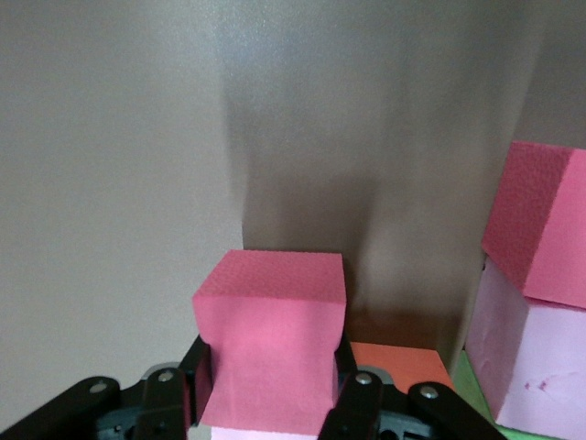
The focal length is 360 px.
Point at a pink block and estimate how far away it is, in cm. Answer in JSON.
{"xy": [534, 238], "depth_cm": 14.0}
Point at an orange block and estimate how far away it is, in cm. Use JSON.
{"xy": [409, 367], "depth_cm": 20.3}
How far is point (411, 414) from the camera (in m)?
0.10
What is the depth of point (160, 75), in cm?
18.0
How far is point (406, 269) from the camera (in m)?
0.20
